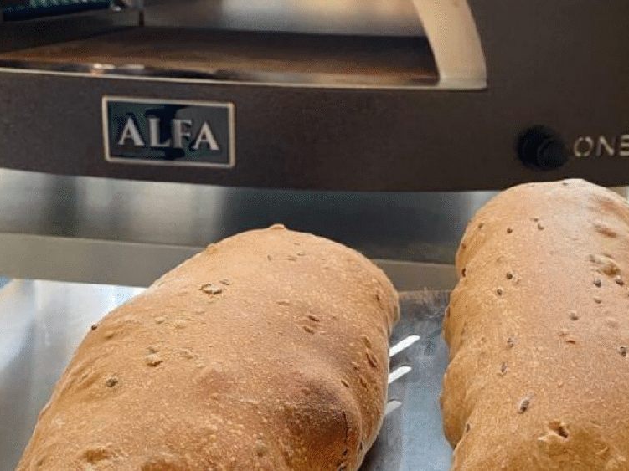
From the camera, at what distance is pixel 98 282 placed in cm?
97

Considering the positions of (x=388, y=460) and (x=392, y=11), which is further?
(x=392, y=11)

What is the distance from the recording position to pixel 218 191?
1.13 metres

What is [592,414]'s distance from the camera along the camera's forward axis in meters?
0.41

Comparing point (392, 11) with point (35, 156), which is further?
point (392, 11)

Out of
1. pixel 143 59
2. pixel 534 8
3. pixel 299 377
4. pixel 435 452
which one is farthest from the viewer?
pixel 143 59

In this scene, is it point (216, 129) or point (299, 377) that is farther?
point (216, 129)

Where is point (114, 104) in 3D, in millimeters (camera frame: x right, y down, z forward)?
(-206, -135, 901)

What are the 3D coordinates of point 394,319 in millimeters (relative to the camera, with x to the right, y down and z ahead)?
(63, 65, 686)

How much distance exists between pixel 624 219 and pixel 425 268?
270 millimetres

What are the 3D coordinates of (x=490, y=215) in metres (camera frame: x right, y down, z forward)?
(0.14, -0.02, 0.70)

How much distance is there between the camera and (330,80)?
90cm

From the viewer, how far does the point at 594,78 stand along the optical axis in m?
0.86

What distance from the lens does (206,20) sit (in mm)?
1237

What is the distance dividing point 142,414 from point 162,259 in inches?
21.0

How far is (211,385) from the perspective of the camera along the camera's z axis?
45 centimetres

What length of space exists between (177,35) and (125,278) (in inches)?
15.9

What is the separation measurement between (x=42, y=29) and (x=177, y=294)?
0.68m

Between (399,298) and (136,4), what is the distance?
0.70 meters

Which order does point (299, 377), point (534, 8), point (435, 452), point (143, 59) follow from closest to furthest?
point (299, 377), point (435, 452), point (534, 8), point (143, 59)

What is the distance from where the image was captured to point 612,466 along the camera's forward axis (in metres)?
0.40

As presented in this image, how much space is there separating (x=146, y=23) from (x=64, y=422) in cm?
93

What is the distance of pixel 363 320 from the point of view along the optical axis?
0.60 metres
